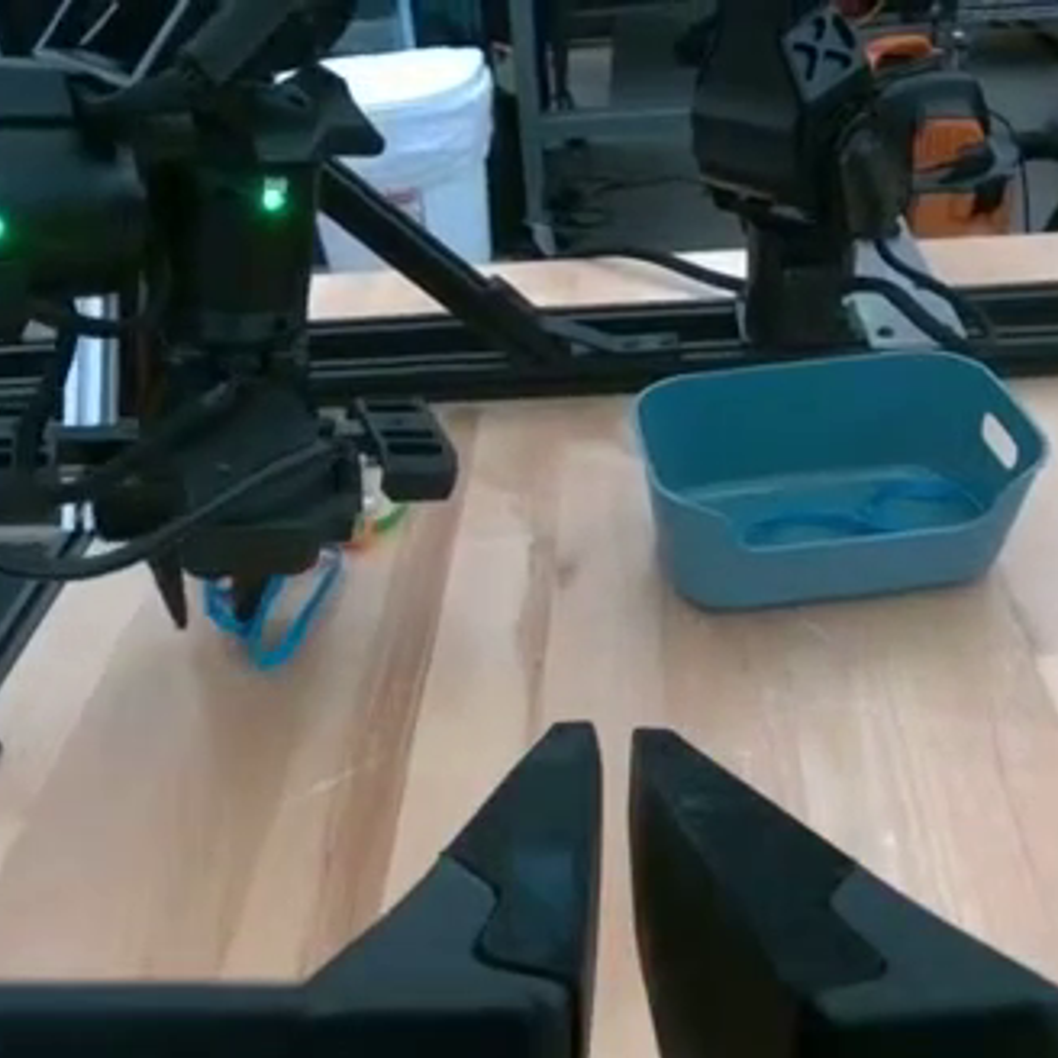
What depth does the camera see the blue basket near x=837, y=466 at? About 48.5 centimetres.
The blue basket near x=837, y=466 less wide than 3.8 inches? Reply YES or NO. NO.
